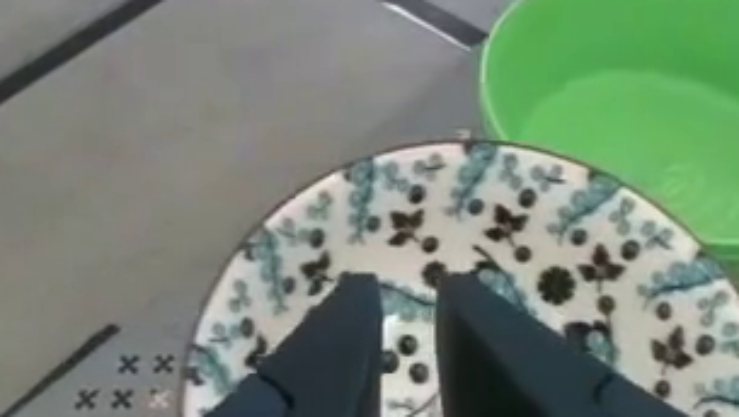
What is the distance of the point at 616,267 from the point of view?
19.1 centimetres

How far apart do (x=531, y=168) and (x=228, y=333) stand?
8.2 centimetres

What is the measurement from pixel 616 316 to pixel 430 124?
0.425 ft

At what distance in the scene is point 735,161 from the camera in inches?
10.73

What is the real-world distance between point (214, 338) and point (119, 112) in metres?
1.688

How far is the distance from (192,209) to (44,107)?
0.506 m

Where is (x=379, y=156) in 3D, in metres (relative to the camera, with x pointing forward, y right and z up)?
(0.189, 0.002, 0.013)

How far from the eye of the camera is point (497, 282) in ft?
0.684

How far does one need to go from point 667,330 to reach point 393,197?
7.0cm

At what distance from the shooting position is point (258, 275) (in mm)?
185

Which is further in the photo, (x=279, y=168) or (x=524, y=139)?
(x=279, y=168)

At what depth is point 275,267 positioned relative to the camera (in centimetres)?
18.9

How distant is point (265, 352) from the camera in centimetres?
18.6

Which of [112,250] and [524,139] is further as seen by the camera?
[112,250]

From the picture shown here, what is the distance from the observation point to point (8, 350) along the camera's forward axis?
1391 millimetres

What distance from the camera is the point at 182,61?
186.0 cm

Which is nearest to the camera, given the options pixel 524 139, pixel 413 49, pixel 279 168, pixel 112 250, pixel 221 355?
pixel 221 355

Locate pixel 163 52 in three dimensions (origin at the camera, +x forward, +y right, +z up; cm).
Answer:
(188.4, -50.4, 38.2)

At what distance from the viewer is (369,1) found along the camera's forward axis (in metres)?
1.964

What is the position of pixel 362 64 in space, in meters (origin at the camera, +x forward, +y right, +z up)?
(1.819, -0.019, 0.336)

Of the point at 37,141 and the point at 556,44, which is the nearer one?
the point at 556,44

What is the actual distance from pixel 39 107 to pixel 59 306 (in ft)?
1.859

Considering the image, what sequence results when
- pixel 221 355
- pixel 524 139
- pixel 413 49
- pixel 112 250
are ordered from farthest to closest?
pixel 413 49
pixel 112 250
pixel 524 139
pixel 221 355
